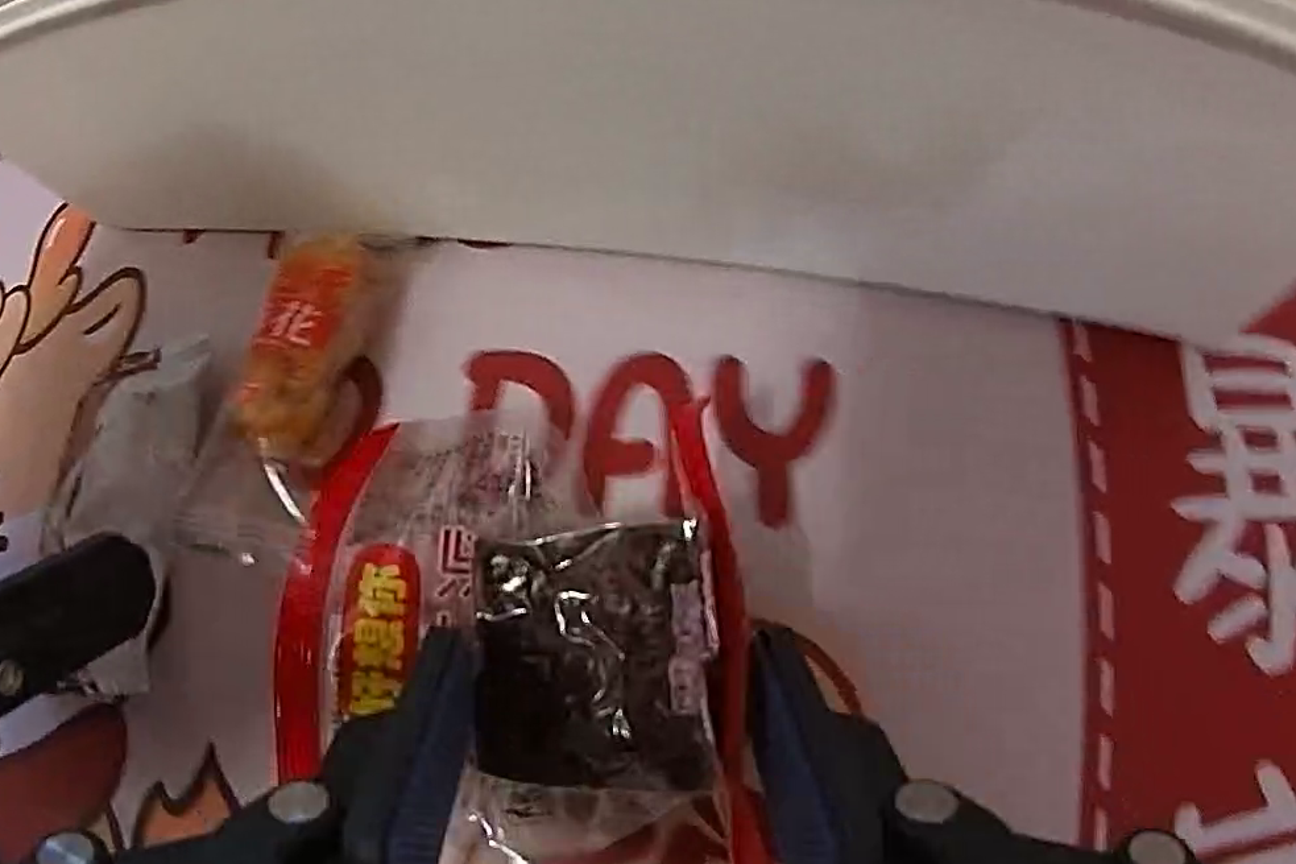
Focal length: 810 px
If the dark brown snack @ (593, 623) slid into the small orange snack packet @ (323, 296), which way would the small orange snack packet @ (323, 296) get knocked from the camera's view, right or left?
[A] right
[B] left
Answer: B
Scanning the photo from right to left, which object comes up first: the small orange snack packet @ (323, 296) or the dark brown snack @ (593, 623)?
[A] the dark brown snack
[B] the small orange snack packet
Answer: A
